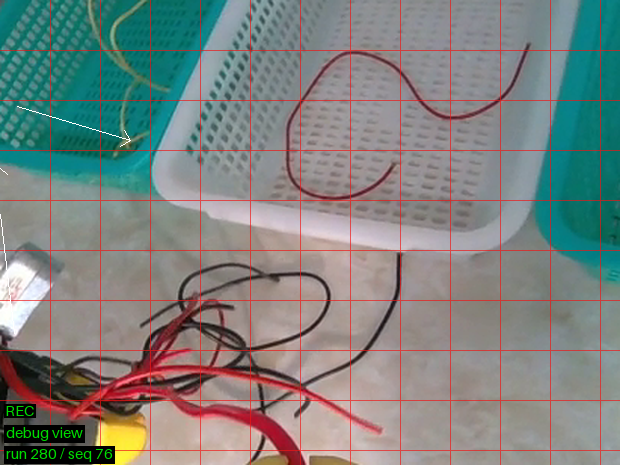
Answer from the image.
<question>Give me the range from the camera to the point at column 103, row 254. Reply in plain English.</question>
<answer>The camera sees the point at column 103, row 254 at a depth of 548 mm.</answer>
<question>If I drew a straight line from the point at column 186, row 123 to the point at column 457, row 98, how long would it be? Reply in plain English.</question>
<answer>The point at column 186, row 123 and the point at column 457, row 98 are 228 mm apart.</answer>
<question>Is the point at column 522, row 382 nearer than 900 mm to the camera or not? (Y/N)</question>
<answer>Y.</answer>
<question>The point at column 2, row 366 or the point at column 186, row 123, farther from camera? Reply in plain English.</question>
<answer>Of the two, the point at column 2, row 366 and the point at column 186, row 123, the farther is the point at column 186, row 123.</answer>
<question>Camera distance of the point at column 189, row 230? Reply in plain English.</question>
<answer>The distance from the camera to the point at column 189, row 230 is 534 mm.</answer>
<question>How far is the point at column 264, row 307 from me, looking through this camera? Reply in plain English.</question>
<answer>From the lens, the point at column 264, row 307 is about 477 mm away.</answer>
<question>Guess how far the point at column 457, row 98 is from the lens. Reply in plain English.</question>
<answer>The camera depth at the point at column 457, row 98 is 511 mm.</answer>
